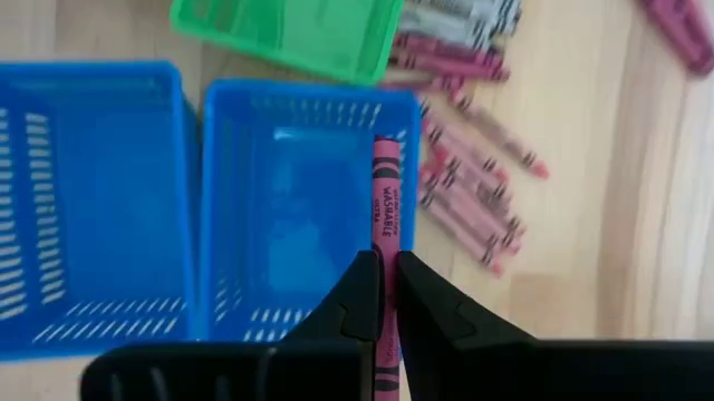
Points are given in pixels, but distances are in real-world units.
- pixel (504, 159) ↔ pixel (286, 40) distance: 0.17 metres
- true distance pixel (366, 242) to pixel (259, 299): 0.08 metres
- less depth (pixel (162, 79) vs pixel (610, 384)): pixel (610, 384)
- 3D dist pixel (162, 79) to pixel (454, 219): 0.20 metres
- pixel (286, 40) z-depth: 0.24 metres
